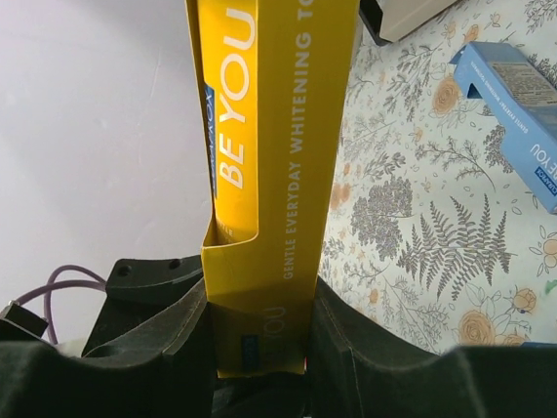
1. Distance between end-effector fingertips and the yellow toothpaste carton @ (x=271, y=52)?
A. 9.6 centimetres B. 5.5 centimetres
A
2. Distance between end-effector fingertips and the light blue carton @ (x=495, y=73)?
A. 120.3 centimetres B. 54.8 centimetres C. 24.9 centimetres D. 264.1 centimetres
C
